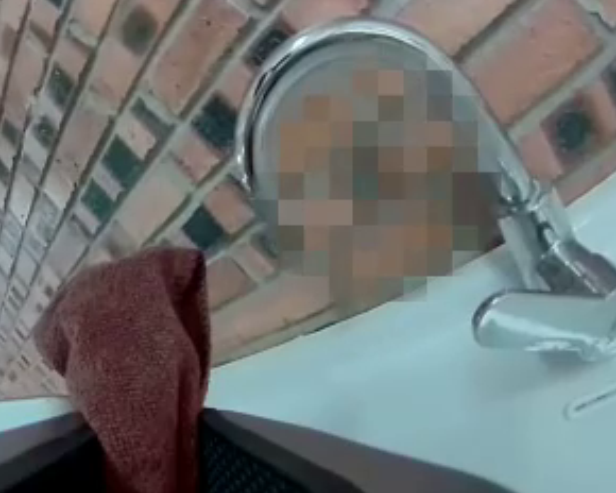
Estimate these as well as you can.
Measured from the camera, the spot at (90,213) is 35.5 cm away.
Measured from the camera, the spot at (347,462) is 7.6 cm away.
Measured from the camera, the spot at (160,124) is 28.1 cm away.
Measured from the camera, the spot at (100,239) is 37.3 cm away.
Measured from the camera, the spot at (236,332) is 40.1 cm away.
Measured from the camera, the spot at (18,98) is 28.2 cm away.
